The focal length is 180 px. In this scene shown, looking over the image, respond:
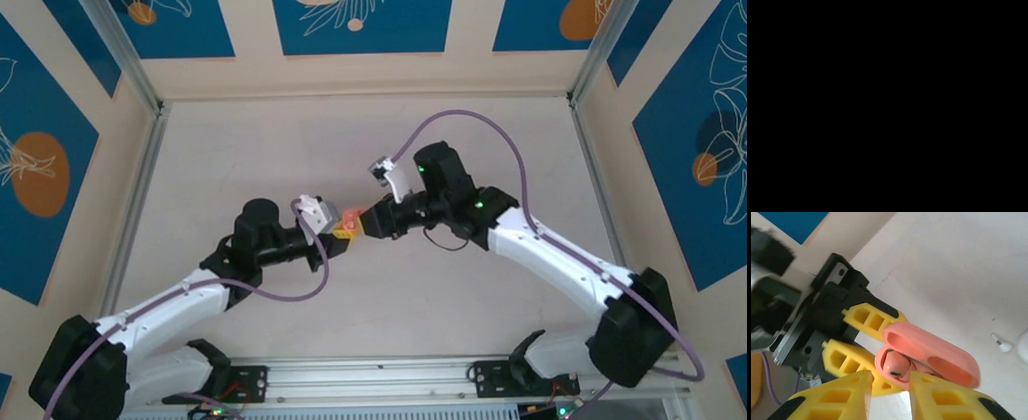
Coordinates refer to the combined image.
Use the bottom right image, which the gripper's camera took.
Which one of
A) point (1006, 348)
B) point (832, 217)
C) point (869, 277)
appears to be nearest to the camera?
point (1006, 348)

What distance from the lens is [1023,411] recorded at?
22.3cm

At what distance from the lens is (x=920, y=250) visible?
1.441 feet

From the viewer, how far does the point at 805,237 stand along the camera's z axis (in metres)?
0.555

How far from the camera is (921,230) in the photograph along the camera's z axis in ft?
1.534

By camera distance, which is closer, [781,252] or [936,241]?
[781,252]

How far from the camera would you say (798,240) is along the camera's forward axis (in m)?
0.551

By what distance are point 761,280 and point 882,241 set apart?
52.0 cm

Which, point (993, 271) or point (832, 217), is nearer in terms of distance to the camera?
point (993, 271)

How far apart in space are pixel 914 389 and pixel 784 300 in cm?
8.2

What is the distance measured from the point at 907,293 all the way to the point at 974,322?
0.532 feet

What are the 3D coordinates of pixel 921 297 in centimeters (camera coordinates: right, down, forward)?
(7.0, -3.9, 38.0)

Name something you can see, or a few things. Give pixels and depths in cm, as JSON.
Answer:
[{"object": "case", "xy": [933, 351], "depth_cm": 9.2}, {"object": "white earbud", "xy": [1000, 343], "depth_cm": 25.9}, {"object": "white disc", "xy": [1026, 348], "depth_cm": 23.0}]

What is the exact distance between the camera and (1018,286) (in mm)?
283

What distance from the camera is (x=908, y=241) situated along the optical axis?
0.477 meters

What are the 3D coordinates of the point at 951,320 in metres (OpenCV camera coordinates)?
(0.114, 0.008, 0.322)

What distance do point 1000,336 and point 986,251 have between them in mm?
175

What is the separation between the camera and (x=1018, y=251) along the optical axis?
0.306 m
